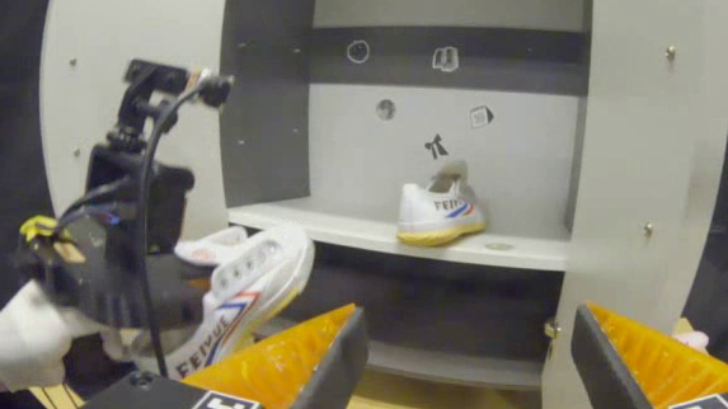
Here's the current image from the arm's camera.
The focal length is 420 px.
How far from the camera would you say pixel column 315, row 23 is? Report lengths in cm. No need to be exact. 71 centimeters
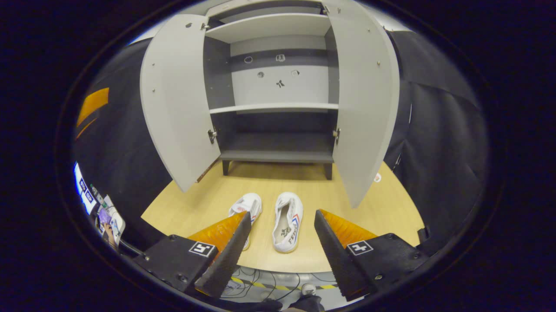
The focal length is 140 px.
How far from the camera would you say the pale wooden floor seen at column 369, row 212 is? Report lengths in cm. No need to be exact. 37 centimeters
